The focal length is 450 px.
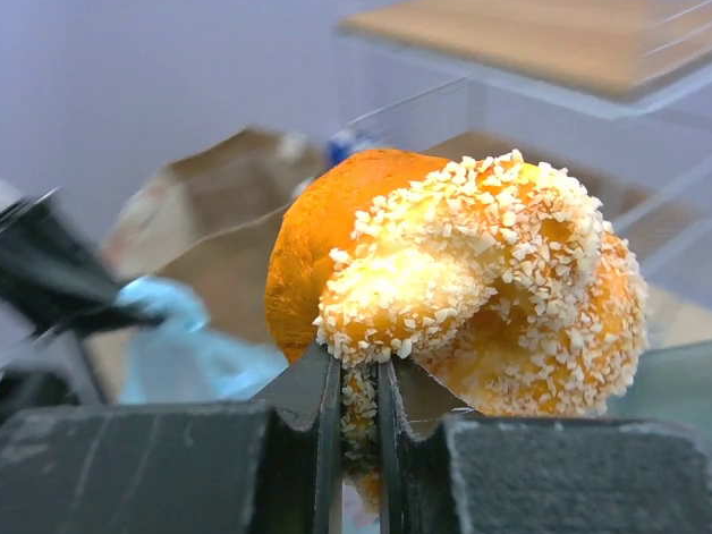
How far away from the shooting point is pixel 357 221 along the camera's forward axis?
115mm

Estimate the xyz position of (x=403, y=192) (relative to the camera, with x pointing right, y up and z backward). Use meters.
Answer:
(0.012, 0.019, -0.116)

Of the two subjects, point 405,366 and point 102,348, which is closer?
point 405,366

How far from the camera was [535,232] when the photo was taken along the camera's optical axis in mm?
108

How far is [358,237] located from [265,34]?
2.656ft

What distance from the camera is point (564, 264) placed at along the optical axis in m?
0.11

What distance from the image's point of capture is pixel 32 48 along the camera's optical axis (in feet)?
2.00

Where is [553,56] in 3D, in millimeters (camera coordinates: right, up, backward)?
(120, 128, -269)

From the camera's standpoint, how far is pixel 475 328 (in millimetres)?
122

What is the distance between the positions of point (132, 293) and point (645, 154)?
0.63 m

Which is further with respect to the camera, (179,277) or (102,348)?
(102,348)

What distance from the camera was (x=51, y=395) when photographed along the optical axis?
0.52 m

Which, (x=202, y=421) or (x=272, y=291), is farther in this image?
(x=272, y=291)

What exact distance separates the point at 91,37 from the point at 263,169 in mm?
300

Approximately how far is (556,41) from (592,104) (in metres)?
0.07

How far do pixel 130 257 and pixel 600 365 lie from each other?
598mm

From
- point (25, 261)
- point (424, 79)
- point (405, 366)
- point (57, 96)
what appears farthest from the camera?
point (424, 79)

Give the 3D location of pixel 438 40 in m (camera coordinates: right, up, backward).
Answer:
(0.061, 0.170, -0.333)

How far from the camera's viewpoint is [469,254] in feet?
0.35

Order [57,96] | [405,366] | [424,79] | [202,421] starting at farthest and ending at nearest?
[424,79] > [57,96] > [405,366] > [202,421]

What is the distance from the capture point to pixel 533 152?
1.620 feet

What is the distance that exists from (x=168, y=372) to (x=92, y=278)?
3.63 inches

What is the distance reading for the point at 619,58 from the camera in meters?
0.25
